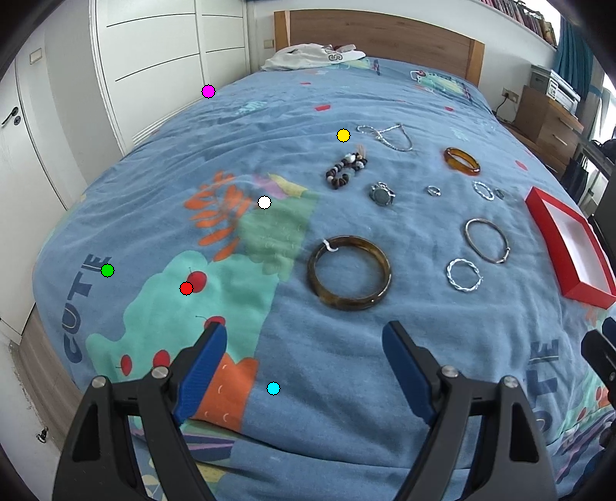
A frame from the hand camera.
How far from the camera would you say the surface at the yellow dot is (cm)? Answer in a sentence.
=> The surface at the yellow dot sits 36.1 centimeters from the camera.
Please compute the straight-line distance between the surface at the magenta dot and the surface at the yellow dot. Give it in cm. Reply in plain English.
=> Straight-line distance, the surface at the magenta dot to the surface at the yellow dot: 132.7 centimeters.
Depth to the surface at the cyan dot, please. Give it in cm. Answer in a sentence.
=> The surface at the cyan dot has a depth from the camera of 15.0 centimeters.
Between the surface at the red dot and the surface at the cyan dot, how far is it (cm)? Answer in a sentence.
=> The distance of the surface at the cyan dot from the surface at the red dot is about 12.5 centimeters.
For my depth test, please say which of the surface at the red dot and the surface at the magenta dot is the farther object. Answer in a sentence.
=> Depth comparison of the surface at the red dot and the surface at the magenta dot: the farther is the surface at the magenta dot.
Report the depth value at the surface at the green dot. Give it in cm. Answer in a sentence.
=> Measured from the camera, the surface at the green dot is 21.6 centimeters away.
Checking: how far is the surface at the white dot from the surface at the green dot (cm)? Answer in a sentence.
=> The distance from the surface at the white dot to the surface at the green dot is 21.8 centimeters.
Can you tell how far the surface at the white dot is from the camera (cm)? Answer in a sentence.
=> The scene depth at the surface at the white dot is 26.3 centimeters.
